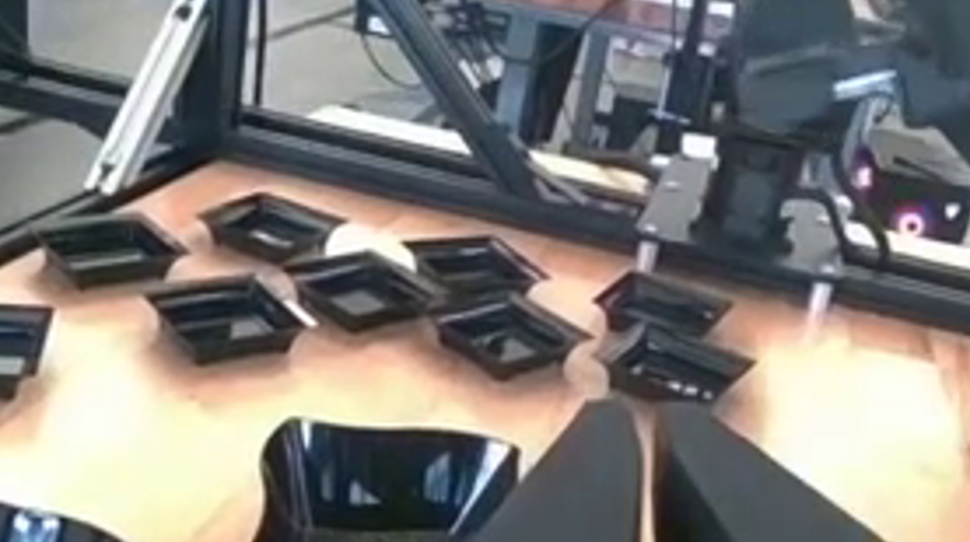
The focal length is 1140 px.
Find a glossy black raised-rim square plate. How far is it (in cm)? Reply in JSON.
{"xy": [106, 250], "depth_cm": 56.0}
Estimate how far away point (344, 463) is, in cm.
40.6
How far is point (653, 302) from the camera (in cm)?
61.5
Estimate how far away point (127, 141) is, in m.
0.664
